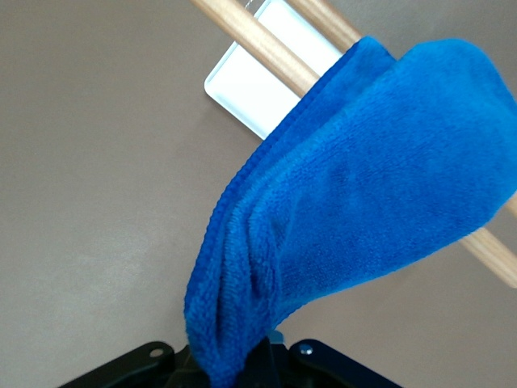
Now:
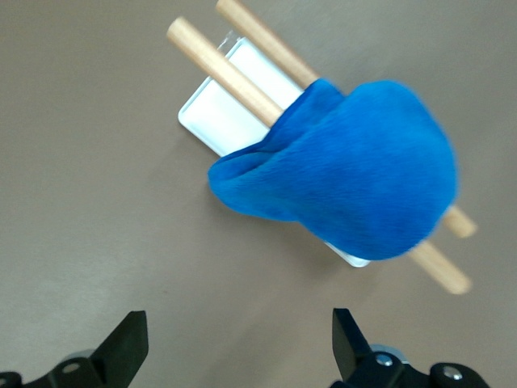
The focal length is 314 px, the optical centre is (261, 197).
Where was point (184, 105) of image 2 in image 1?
[210, 74]
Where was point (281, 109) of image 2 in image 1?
[317, 76]
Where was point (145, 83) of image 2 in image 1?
[169, 50]
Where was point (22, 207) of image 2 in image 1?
[54, 183]
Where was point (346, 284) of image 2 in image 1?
hidden
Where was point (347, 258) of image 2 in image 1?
hidden
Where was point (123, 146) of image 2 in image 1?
[149, 120]
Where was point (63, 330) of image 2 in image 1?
[100, 301]
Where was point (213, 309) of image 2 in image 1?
hidden
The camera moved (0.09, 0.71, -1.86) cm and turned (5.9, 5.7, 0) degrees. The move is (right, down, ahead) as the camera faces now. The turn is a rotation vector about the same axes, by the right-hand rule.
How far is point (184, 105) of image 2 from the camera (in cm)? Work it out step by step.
Match in image 1: (210, 74)
Lens distortion: small
Corrected for the turn = (210, 74) rotated by (-5.9, -5.7, 0) degrees = (180, 108)
Shift in x = 180 − 184 = -4 px, too small to triangulate
Depth ≈ 30.3 cm
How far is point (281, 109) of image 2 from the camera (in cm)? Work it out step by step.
Match in image 1: (317, 76)
Lens distortion: small
Corrected for the turn = (317, 76) rotated by (-5.9, -5.7, 0) degrees = (284, 113)
Shift in y = 113 − 109 = 4 px, too small to triangulate
Depth ≈ 18.2 cm
